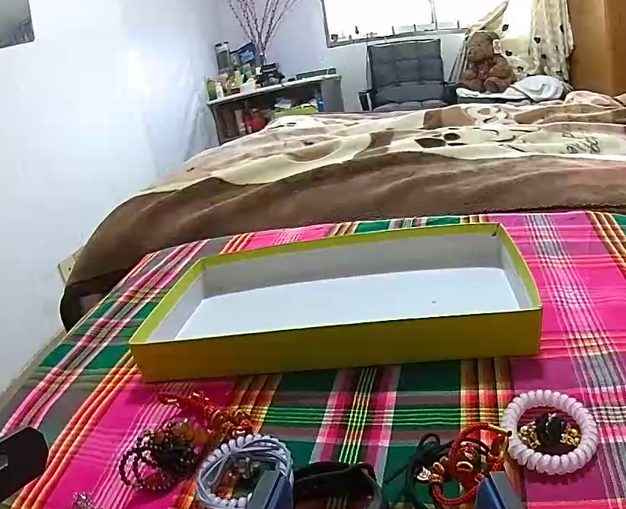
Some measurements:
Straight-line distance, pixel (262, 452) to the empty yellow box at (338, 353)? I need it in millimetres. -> Roughly 86 mm
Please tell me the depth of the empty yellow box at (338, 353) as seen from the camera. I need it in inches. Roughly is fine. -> Roughly 11 in
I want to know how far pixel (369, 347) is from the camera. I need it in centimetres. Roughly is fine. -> Roughly 28 cm
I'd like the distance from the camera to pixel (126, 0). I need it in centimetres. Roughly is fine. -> Roughly 201 cm
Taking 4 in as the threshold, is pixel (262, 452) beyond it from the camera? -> Yes
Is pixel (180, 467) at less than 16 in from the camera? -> Yes
